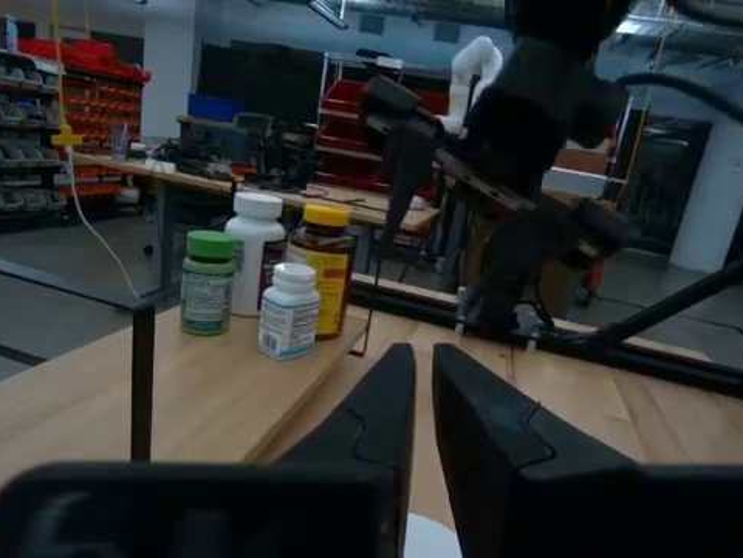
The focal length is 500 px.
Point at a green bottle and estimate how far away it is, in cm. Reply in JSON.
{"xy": [206, 272], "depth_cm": 46.9}
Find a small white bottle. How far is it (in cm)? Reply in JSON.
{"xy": [290, 309], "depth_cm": 45.2}
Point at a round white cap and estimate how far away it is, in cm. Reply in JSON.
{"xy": [296, 273], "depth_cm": 45.2}
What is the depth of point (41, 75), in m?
3.682
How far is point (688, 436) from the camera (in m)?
0.559
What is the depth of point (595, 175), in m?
2.434
